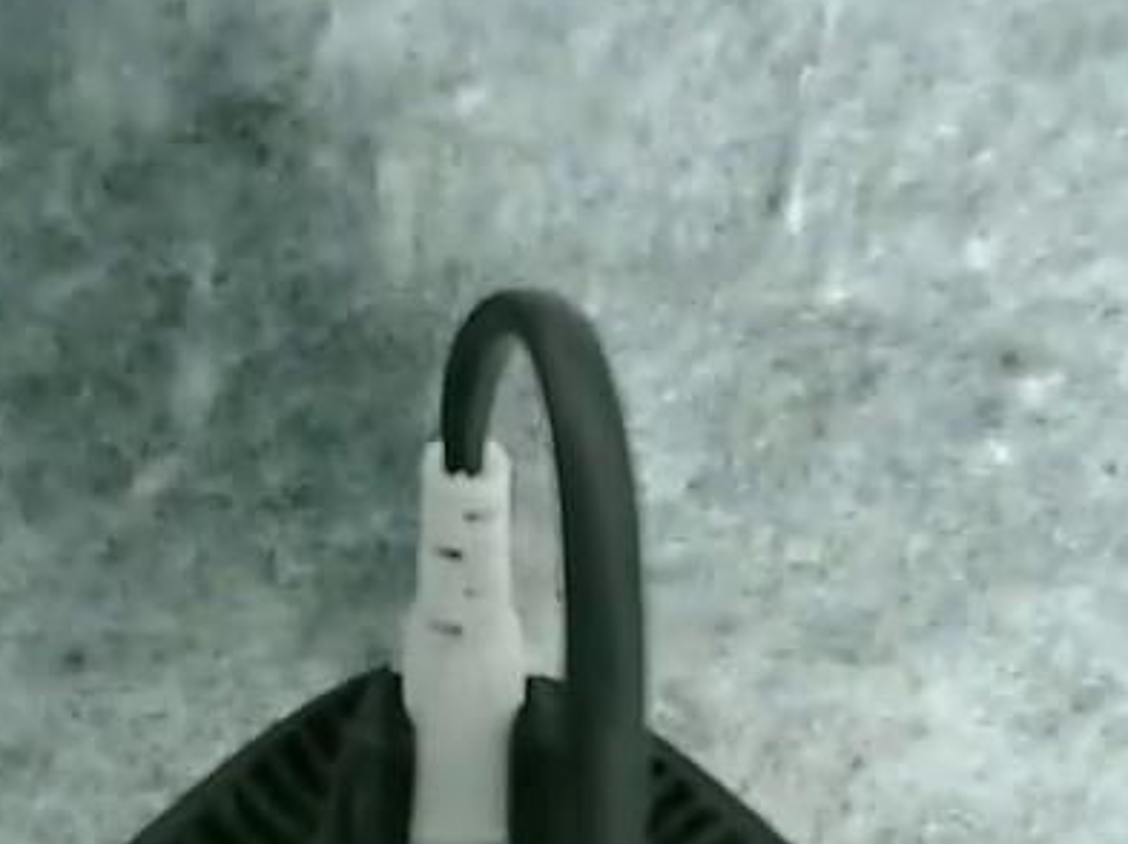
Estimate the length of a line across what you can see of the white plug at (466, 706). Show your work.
Physical size: about 1.0 cm
Edge pixels: (409, 706), (520, 706)
Apparent size = 520 - 409 = 111 px
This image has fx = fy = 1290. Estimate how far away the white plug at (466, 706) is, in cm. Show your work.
Distance = focal length * physical size / apparent size = 1290 * 1.0 / 111 = 11.6 cm
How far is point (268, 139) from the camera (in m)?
0.148
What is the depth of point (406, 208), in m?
0.148
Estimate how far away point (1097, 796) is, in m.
0.150
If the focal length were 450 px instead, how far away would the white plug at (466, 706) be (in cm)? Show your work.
Distance = focal length * physical size / apparent size = 450 * 1.0 / 111 = 4.1 cm
